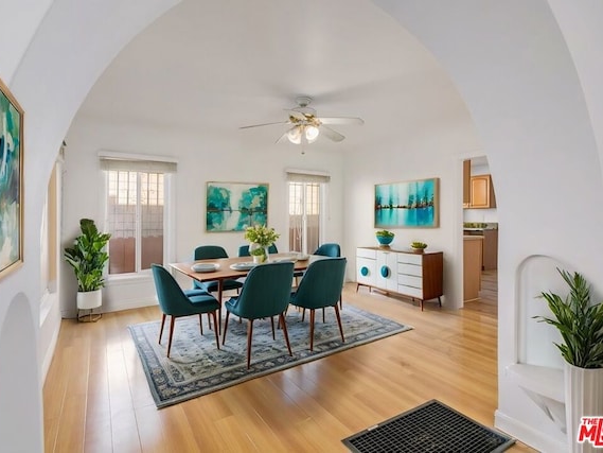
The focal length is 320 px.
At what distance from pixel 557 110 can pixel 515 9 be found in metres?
0.52

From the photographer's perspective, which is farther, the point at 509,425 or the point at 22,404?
the point at 509,425

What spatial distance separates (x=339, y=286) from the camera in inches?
129

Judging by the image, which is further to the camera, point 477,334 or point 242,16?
point 477,334

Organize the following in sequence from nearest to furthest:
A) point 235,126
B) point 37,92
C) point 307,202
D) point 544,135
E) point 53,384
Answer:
point 37,92 < point 544,135 < point 53,384 < point 235,126 < point 307,202

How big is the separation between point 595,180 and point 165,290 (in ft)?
9.54

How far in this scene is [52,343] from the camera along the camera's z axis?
2.94 metres

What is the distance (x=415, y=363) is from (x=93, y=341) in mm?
3131

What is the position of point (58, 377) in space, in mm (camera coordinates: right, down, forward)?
(-1918, 1188, 2482)

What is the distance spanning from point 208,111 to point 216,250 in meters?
1.74

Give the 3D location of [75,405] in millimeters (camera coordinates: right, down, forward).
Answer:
(-1527, 1209, 2128)

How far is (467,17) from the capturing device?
164 centimetres

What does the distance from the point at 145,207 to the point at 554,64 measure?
4591 mm

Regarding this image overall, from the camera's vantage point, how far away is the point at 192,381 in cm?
246

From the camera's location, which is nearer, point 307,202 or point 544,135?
point 544,135

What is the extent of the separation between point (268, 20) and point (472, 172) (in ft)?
22.9

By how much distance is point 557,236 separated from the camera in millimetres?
1718

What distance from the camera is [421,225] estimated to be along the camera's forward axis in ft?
16.2

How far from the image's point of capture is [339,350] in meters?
3.09

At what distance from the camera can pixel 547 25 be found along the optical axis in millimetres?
1548

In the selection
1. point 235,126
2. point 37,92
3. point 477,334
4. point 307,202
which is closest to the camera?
point 37,92

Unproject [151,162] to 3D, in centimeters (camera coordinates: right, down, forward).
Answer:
(-209, -88, 440)

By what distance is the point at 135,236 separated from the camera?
14.8ft
